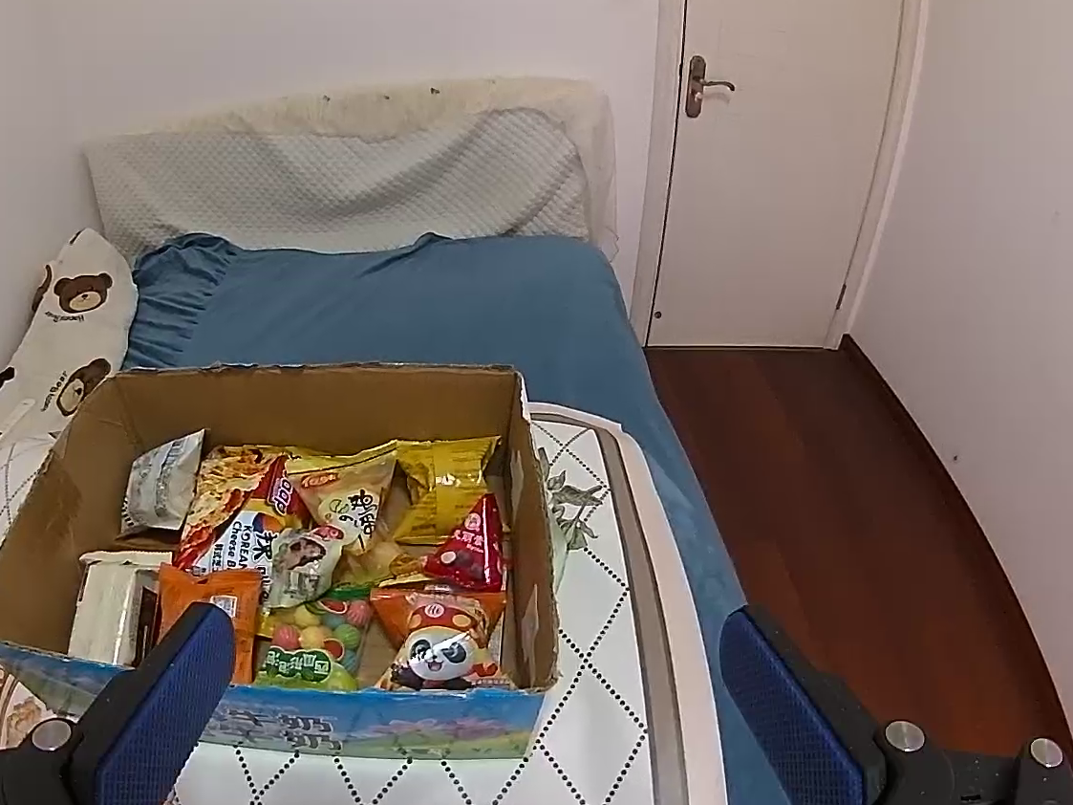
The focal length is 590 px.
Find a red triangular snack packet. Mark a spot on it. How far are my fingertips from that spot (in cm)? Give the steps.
Where the fingertips would meet: pixel (477, 600), depth ≈ 12.9 cm
Red triangular snack packet: pixel (466, 559), depth ≈ 38.2 cm
Forward = object depth − fingertip depth = 38.2 − 12.9 = 25.3 cm
Right of the fingertips ≈ -0.5 cm
Down from the fingertips ≈ 4.3 cm
Straight-line distance = √(forward² + right² + down²) = √(25.3² + (-0.5)² + 4.3²) = 25.7 cm
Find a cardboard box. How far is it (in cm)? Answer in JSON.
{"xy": [344, 408], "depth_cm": 44.0}
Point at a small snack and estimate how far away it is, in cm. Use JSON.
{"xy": [158, 495], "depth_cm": 39.9}
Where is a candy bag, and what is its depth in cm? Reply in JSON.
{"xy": [344, 490], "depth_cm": 41.0}
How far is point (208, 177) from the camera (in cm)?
146.1
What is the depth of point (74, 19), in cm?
107.9
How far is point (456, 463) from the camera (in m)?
0.428
